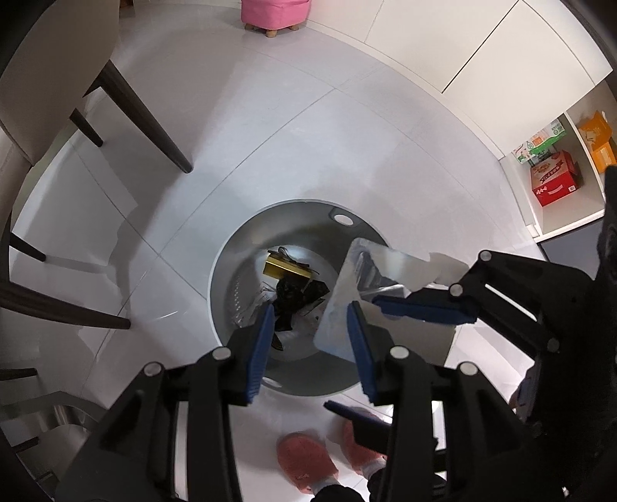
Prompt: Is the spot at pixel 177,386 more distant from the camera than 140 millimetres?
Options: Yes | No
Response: No

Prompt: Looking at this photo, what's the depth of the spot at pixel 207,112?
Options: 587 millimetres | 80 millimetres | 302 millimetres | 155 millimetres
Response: 587 millimetres

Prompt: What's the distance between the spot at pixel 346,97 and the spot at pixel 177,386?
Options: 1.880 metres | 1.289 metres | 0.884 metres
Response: 0.884 metres

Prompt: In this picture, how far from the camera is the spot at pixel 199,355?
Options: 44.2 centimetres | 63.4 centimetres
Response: 44.2 centimetres

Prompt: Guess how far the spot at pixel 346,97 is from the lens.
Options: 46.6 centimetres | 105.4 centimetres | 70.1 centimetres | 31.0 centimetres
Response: 70.1 centimetres

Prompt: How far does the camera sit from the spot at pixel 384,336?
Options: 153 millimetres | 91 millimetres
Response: 91 millimetres

